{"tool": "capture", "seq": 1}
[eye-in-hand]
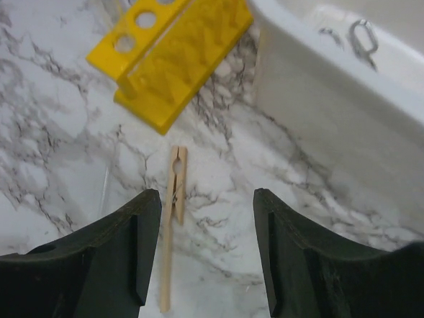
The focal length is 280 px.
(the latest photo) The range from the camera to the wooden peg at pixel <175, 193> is 324 millimetres.
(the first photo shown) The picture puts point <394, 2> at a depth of 326 millimetres.
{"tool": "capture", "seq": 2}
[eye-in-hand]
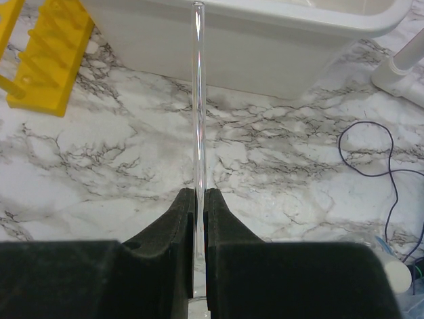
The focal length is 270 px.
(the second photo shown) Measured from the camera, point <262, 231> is 341 millimetres away.
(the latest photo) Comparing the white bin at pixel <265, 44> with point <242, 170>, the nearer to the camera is the white bin at pixel <265, 44>.
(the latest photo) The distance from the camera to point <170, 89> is 383 millimetres.
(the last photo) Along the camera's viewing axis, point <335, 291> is 30 millimetres out.
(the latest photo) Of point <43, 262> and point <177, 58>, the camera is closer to point <43, 262>.
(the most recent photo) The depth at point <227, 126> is 372 millimetres.
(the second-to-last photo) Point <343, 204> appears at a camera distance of 322 millimetres.
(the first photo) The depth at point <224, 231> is 317 millimetres.
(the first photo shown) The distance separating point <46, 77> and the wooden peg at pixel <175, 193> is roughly 223 millimetres.
